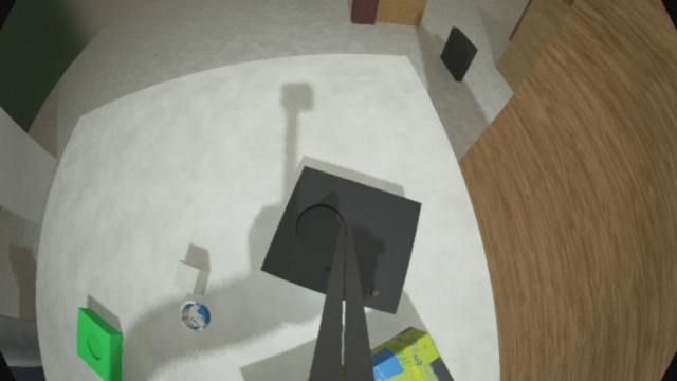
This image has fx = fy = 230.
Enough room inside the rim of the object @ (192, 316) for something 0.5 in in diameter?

Yes.

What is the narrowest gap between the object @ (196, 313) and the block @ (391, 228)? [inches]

3.0

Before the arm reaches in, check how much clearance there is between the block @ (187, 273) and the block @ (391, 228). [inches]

2.5

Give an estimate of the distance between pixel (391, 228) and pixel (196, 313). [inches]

8.2

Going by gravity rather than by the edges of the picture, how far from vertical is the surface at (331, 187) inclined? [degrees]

90

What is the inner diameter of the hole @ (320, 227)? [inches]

1.6

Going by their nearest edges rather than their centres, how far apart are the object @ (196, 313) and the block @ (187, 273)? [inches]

0.3

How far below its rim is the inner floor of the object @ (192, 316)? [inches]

0.5

